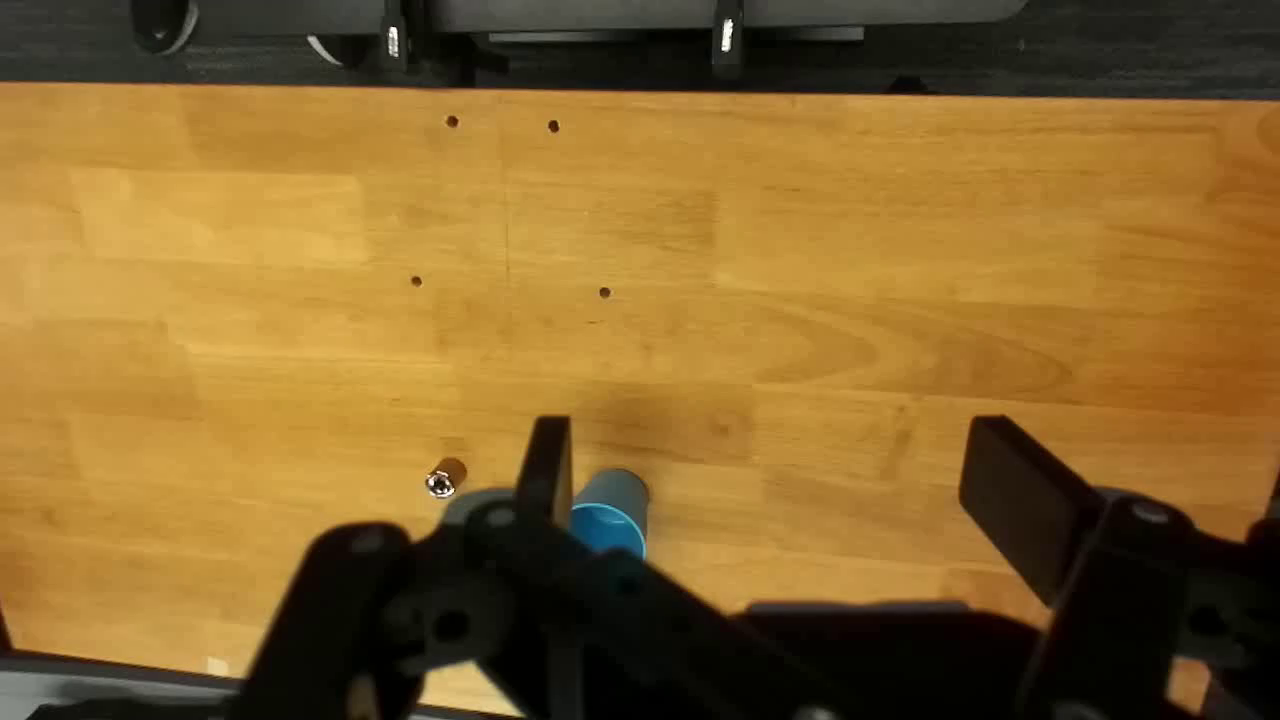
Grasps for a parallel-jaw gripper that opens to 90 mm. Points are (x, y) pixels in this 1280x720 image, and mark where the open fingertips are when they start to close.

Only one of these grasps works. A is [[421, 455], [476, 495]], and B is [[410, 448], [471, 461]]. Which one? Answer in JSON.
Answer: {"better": "A", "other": "slips"}

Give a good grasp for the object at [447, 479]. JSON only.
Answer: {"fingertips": [[429, 458], [469, 492]]}

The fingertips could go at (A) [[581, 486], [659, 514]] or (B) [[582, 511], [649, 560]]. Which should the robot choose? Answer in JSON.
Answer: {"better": "A", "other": "misses"}

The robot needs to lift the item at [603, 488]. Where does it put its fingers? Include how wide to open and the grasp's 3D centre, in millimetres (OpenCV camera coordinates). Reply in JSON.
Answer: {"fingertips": [[577, 478], [665, 521]], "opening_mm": 79, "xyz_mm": [-17, 111, 596]}

